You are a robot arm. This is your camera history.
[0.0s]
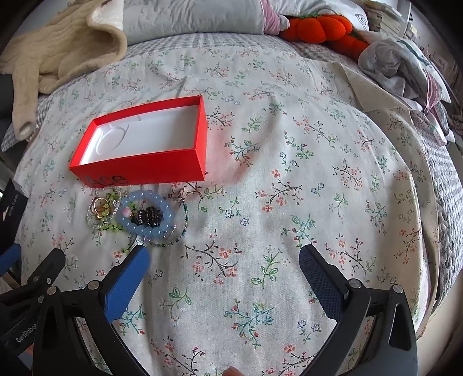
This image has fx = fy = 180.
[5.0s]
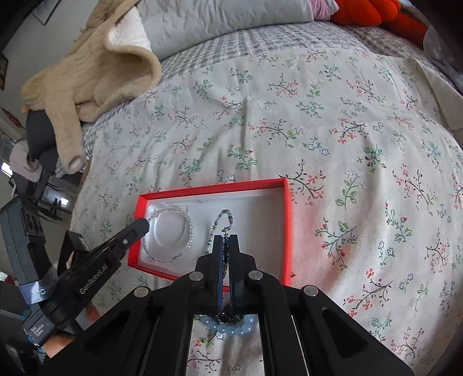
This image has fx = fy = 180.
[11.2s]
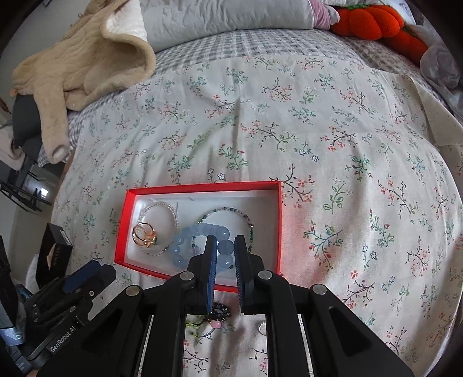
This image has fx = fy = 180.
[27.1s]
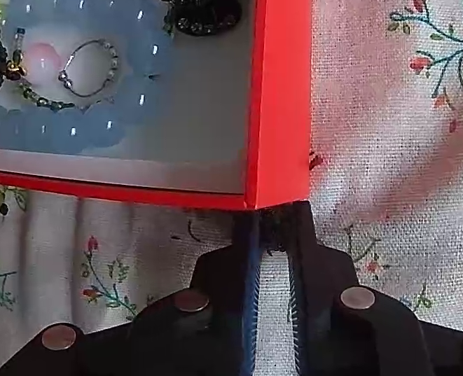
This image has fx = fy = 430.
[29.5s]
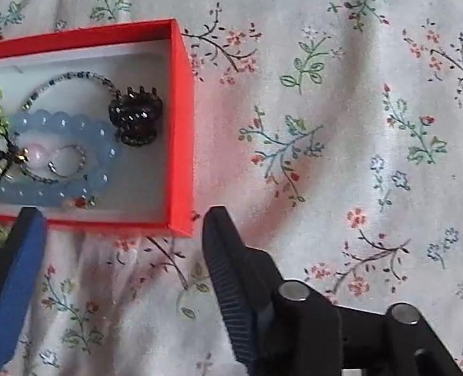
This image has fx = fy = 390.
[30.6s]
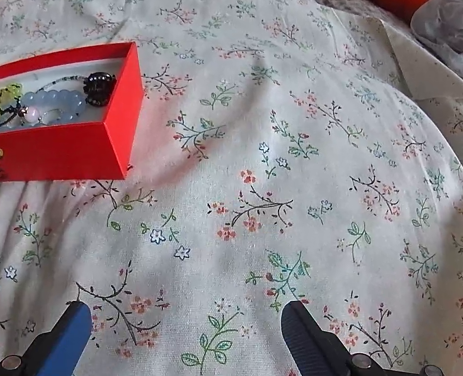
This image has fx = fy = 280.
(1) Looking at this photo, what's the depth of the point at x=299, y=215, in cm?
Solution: ~19.2 centimetres
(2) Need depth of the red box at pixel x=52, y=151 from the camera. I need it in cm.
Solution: ~14.9 centimetres
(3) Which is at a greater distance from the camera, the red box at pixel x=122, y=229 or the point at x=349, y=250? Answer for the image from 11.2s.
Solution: the red box at pixel x=122, y=229
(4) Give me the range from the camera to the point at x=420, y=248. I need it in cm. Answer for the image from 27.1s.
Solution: ~11.5 centimetres
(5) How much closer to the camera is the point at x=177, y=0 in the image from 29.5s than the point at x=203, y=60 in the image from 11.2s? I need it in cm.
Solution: 8.8 centimetres
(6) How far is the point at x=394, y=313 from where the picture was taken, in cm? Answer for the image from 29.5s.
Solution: ~8.1 centimetres
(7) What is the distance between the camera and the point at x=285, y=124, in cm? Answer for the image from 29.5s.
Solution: ~21.4 centimetres
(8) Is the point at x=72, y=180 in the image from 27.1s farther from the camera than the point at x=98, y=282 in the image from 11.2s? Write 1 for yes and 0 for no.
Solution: 0
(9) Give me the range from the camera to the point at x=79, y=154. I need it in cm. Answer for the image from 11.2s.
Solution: ~41.8 centimetres
